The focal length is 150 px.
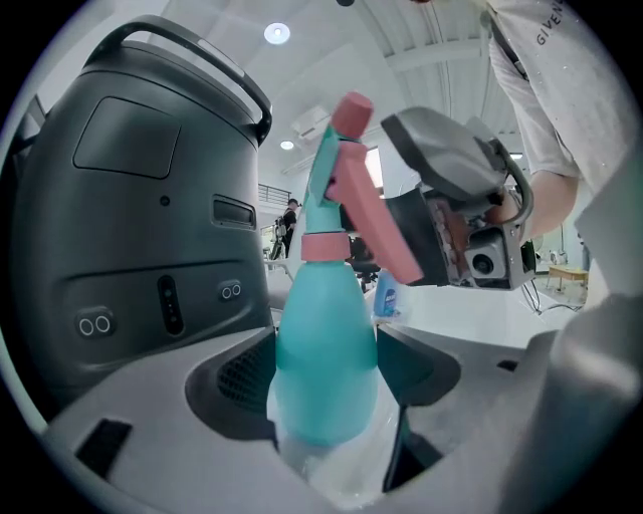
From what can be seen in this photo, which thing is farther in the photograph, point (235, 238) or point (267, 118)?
point (267, 118)

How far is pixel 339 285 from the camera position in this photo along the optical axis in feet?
0.248

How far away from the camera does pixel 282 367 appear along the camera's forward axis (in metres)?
0.072

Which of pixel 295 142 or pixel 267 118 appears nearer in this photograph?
pixel 267 118

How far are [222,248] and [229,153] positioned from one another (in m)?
0.209

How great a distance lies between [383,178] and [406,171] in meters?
0.807

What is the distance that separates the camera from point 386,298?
27.2cm

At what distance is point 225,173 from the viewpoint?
0.255 m

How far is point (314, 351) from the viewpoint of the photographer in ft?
0.221

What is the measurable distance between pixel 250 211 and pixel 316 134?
18.566 ft

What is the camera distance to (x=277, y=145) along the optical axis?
4764 millimetres

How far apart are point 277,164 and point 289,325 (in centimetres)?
680.5

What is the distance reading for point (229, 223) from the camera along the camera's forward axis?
0.272m

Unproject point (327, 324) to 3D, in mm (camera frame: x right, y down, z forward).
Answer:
(2, 34, 69)

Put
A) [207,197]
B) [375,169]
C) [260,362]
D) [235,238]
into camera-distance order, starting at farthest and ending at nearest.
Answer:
[375,169]
[235,238]
[207,197]
[260,362]

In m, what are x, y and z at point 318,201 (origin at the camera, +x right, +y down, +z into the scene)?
(-0.002, -0.030, 0.082)

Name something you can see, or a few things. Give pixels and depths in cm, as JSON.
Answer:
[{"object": "pink collar", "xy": [324, 246], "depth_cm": 7.9}, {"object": "spray bottle", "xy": [324, 360], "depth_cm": 6.6}]

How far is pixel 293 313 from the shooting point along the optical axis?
7.6 centimetres
